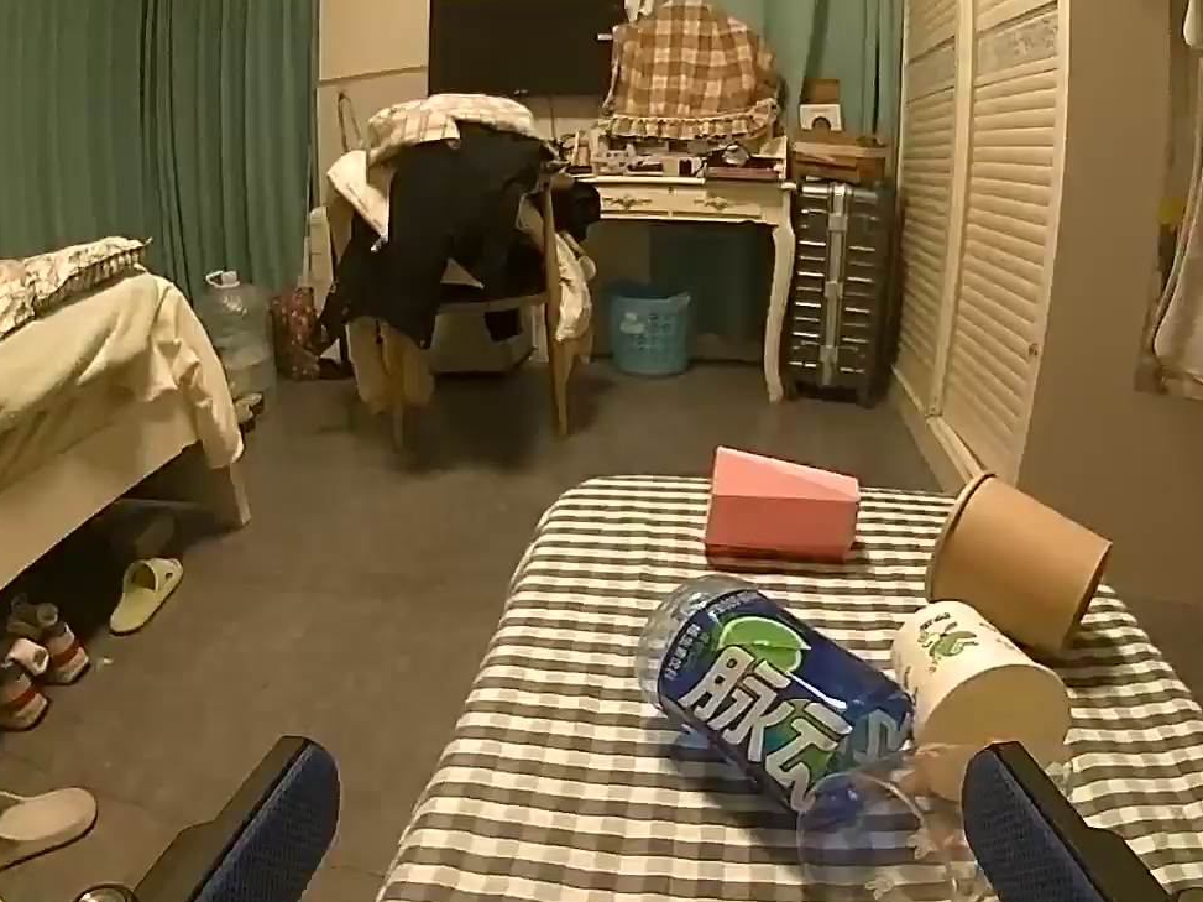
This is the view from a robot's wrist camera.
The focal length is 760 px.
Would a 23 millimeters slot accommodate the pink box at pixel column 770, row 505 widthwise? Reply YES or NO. NO
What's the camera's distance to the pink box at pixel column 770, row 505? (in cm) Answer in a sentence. The z-distance from the camera to the pink box at pixel column 770, row 505 is 46.4 centimeters.
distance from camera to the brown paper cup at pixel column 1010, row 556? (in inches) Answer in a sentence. From the viewpoint of this photo, the brown paper cup at pixel column 1010, row 556 is 14.6 inches away.
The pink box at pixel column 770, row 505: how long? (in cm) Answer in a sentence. Measured end to end, the pink box at pixel column 770, row 505 is approximately 9.4 centimeters.
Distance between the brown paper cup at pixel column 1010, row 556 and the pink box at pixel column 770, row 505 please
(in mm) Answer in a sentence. The distance from the brown paper cup at pixel column 1010, row 556 to the pink box at pixel column 770, row 505 is 152 millimeters.
